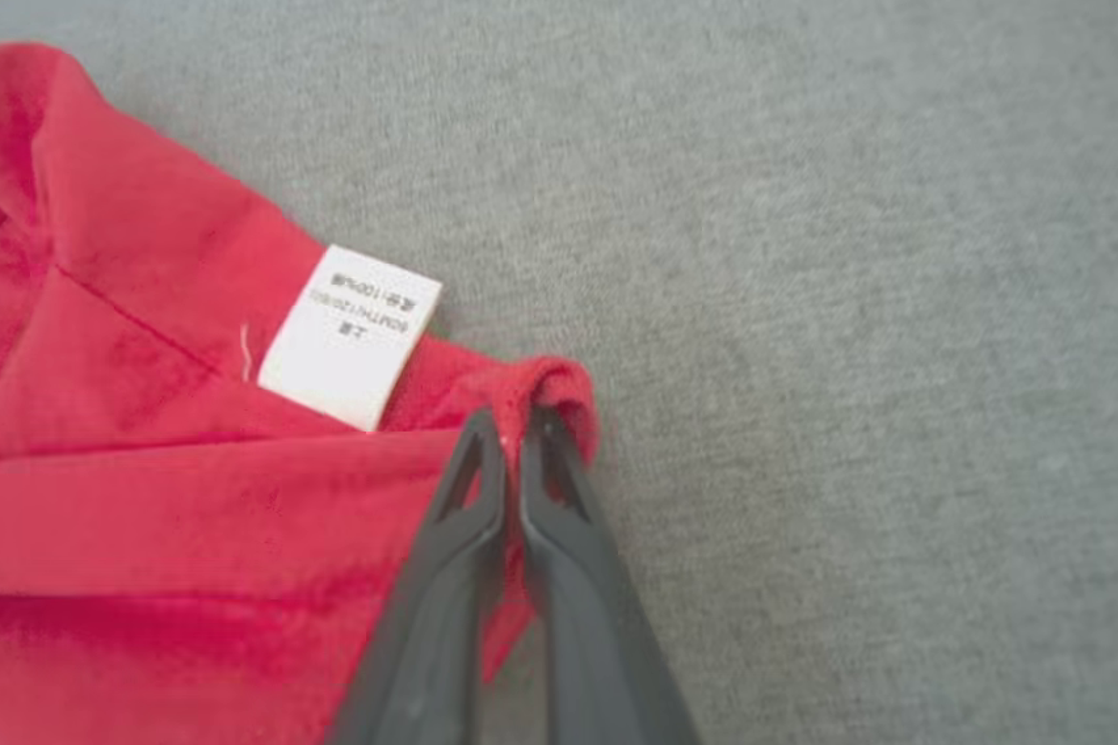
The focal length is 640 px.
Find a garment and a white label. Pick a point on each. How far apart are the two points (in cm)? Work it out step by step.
Garment: pixel (88, 478), depth ≈ 12.7 cm
White label: pixel (351, 335), depth ≈ 13.5 cm
Offset in the image plane ≈ 5.9 cm
Depth offset = 13.5 - 12.7 = 0.8 cm
Straight-line distance = √(offset in the image plane² + depth offset²) = √(5.9² + 0.8²) = 6.0 cm
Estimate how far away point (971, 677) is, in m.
0.101
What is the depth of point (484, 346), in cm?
13.6
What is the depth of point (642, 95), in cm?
14.9
